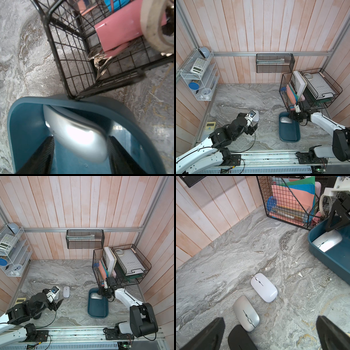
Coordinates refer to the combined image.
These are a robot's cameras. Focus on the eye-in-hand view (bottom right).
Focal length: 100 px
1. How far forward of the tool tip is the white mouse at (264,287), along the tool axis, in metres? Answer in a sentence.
Along where the gripper points, the separation between its tips and the white mouse at (264,287) is 0.199 metres.
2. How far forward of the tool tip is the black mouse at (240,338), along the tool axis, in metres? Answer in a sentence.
Along where the gripper points, the separation between its tips and the black mouse at (240,338) is 0.099 metres.
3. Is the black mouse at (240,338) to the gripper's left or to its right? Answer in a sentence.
For alignment with the black mouse at (240,338), the direction of travel is left.
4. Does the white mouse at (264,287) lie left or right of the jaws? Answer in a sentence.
With the gripper as reference, the white mouse at (264,287) sits to the left.
